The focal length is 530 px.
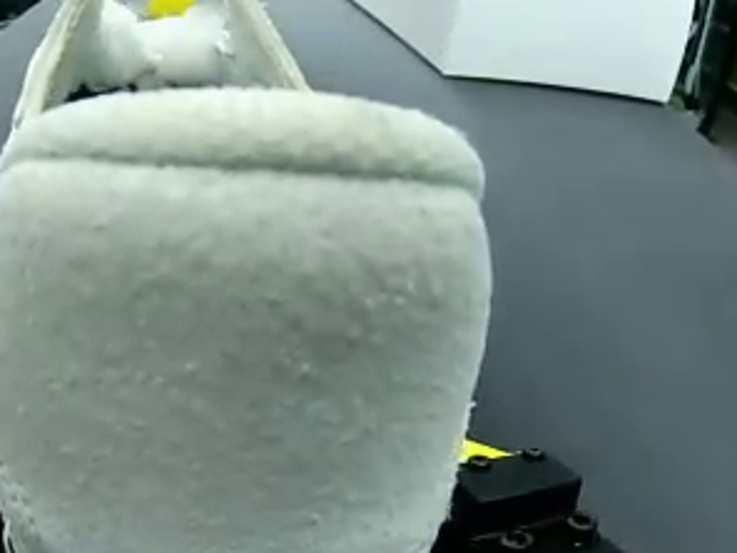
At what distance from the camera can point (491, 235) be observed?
0.802 feet

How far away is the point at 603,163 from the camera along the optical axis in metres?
0.34

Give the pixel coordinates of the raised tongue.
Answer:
[160,51]

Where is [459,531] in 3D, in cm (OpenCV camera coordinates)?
(1.7, 4.1, 7.9)

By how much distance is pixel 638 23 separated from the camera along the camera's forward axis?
42.7cm

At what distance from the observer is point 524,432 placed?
0.16m

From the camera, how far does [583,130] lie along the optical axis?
37.8 cm

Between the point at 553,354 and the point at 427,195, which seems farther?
the point at 553,354

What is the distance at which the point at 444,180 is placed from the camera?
0.193ft

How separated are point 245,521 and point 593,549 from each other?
0.184 ft

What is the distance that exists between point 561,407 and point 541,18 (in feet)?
1.14

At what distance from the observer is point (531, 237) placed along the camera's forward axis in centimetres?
25.0

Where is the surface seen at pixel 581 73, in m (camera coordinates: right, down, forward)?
(0.213, -0.180, 0.447)

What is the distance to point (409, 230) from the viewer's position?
0.06 m

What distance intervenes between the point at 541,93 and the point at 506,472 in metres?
0.41

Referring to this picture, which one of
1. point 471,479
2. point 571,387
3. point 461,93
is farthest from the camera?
point 461,93

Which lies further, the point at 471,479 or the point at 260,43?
the point at 260,43

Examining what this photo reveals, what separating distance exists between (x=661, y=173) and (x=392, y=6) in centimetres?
29.7
